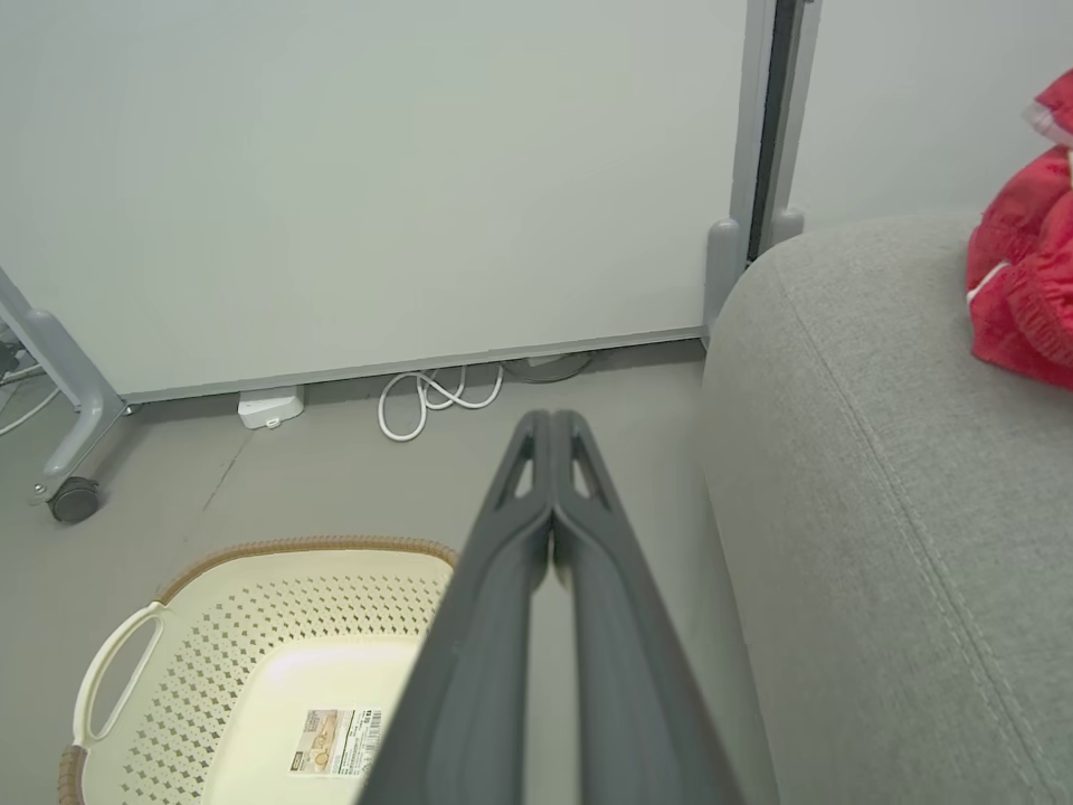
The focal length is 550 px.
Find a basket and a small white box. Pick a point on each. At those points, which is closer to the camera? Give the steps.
Basket: at (254, 708), depth ~ 51.9 cm
Small white box: at (269, 406), depth ~ 84.0 cm
Compare the depths: 51.9 < 84.0
Closer: basket
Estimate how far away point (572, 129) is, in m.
0.596
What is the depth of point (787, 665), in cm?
30.5
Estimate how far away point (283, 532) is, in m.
0.691
